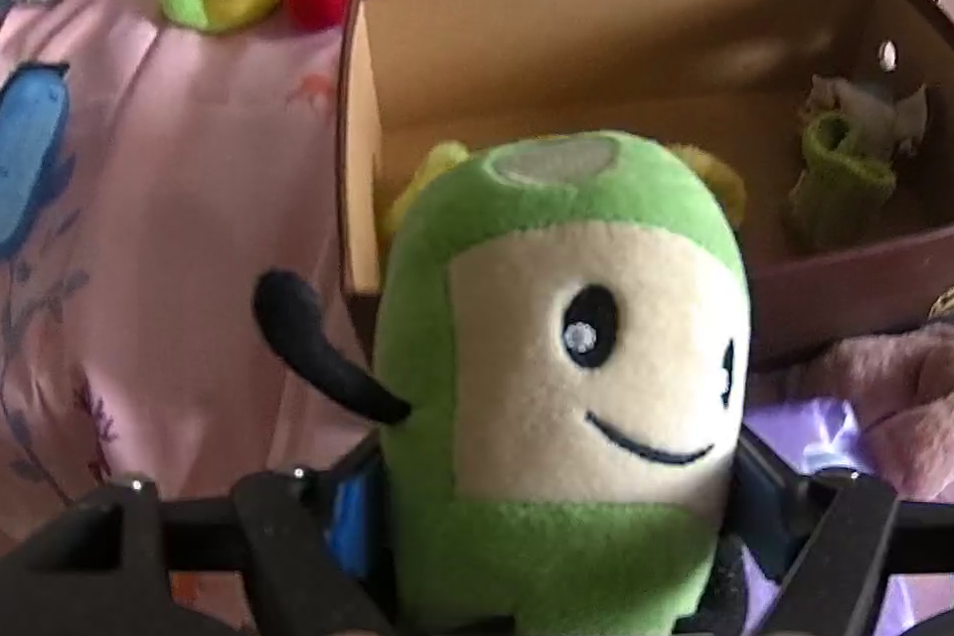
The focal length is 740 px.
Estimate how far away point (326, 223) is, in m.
0.404
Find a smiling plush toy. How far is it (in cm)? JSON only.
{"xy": [565, 310], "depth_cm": 11.1}
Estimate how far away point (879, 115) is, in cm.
37.7
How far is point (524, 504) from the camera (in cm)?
10.4
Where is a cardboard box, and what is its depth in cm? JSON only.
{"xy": [704, 46], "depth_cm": 43.7}
